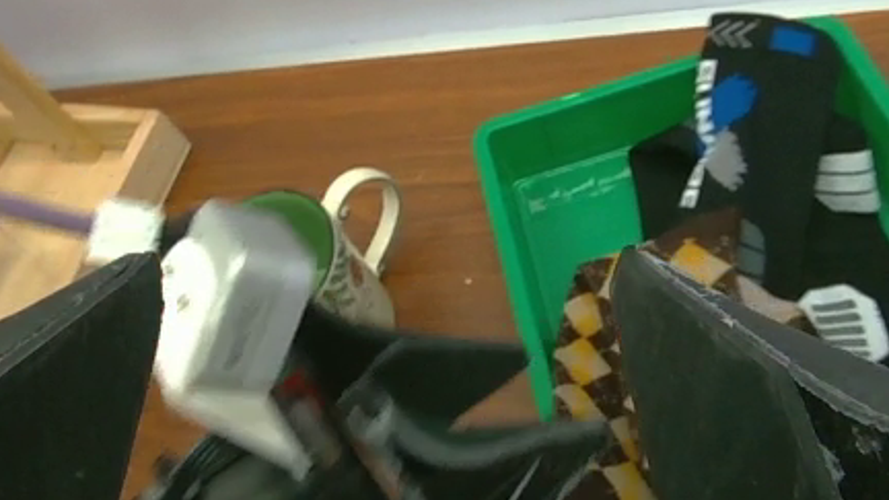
If the image were flipped left-to-right, on which side of the cup at (348, 287) would the black sock at (766, 77) be, left or right?
Answer:
left
For the longest reach from an image edge to the black sock at (766, 77), should the arm enter from the left or right edge?
Answer:
left
